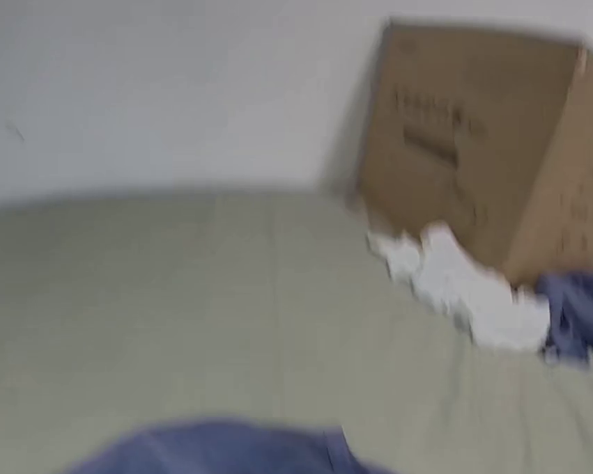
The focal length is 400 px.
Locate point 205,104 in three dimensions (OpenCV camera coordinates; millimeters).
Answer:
(-225, -335, 950)

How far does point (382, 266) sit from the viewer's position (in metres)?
0.72

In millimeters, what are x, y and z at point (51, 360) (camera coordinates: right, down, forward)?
(-300, 131, 405)

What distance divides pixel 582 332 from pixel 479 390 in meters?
0.32

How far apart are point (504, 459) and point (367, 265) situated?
16.91 inches

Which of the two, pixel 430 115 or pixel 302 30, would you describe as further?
pixel 302 30

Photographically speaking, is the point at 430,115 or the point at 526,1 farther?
the point at 526,1

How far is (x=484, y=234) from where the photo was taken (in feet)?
2.26

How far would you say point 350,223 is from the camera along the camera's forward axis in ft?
2.94

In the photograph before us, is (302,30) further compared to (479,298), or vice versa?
(302,30)

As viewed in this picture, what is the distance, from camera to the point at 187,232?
0.75 meters

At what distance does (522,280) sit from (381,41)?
0.74 metres

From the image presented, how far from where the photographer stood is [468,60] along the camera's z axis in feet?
2.36

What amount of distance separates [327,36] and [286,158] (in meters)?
0.35

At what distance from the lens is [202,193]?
0.95 metres

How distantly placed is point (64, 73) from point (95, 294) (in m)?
0.59

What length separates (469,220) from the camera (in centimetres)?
72.9

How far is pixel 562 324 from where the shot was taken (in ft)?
1.91

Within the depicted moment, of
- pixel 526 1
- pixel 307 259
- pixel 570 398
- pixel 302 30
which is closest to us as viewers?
pixel 570 398

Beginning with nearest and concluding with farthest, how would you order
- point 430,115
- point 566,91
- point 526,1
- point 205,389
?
point 205,389 → point 566,91 → point 430,115 → point 526,1

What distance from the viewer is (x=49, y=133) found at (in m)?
0.84

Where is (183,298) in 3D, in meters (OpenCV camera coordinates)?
(-0.163, 0.083, 0.552)

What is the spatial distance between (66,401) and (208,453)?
0.17 m
